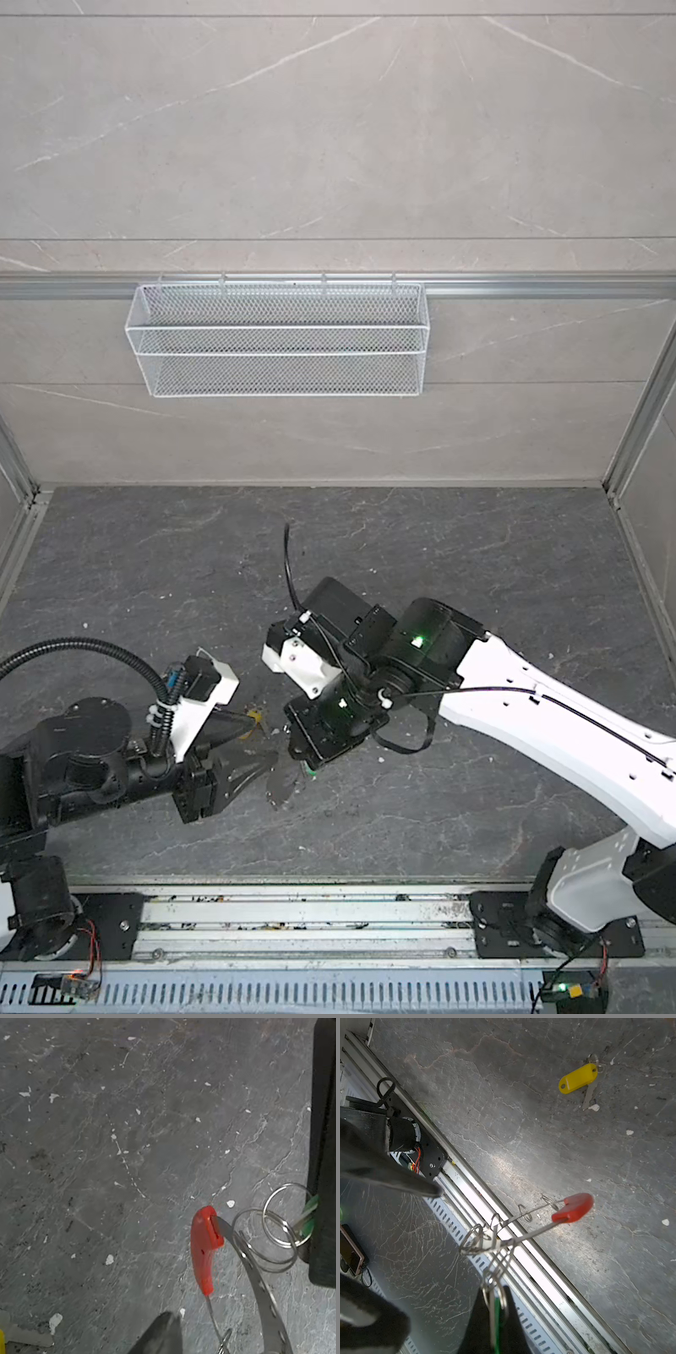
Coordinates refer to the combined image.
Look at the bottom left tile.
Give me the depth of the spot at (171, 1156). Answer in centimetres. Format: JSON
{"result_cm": 40.2}

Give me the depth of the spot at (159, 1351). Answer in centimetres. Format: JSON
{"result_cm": 9.2}

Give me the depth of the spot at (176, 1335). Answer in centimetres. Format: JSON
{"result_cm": 10.0}

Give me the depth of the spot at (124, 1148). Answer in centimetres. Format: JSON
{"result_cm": 40.3}

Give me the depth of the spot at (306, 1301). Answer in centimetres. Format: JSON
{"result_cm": 34.1}

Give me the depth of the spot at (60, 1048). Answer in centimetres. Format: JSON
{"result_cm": 45.5}

